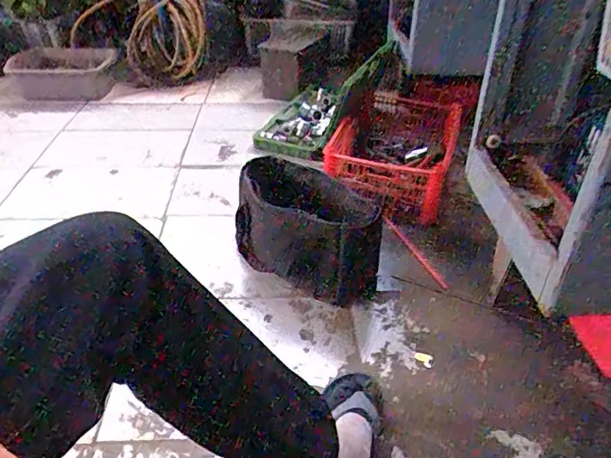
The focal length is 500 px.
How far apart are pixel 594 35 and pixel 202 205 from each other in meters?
0.930

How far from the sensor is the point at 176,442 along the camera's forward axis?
73.1 centimetres

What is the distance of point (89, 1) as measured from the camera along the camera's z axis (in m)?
1.855

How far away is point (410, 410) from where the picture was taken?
30.82 inches

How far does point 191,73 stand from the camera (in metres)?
1.784

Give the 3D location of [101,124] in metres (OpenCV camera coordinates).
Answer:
(-0.654, -0.336, 1.608)

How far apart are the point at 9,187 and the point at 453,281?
1124 mm

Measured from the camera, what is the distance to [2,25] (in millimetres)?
1833

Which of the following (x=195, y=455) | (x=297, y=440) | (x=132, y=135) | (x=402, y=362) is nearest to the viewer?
(x=297, y=440)

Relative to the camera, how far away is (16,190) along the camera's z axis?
1.261m

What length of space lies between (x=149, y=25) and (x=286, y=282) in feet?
4.124

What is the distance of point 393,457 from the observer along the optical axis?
71.7cm

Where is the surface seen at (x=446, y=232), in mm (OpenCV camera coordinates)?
(304, 8, 1084)

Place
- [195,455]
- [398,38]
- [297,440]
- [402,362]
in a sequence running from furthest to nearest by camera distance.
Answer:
1. [398,38]
2. [402,362]
3. [195,455]
4. [297,440]

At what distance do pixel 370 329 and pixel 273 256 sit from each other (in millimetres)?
252

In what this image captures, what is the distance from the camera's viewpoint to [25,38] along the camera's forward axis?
185.4 centimetres

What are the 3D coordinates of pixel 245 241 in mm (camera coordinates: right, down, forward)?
(-123, 26, 1035)

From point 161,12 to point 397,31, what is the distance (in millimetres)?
904

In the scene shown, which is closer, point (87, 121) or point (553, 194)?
point (553, 194)

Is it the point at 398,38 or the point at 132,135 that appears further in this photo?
the point at 132,135

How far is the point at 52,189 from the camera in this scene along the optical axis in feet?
4.294

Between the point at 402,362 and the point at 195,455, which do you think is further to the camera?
the point at 402,362

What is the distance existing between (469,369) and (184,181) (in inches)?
34.02
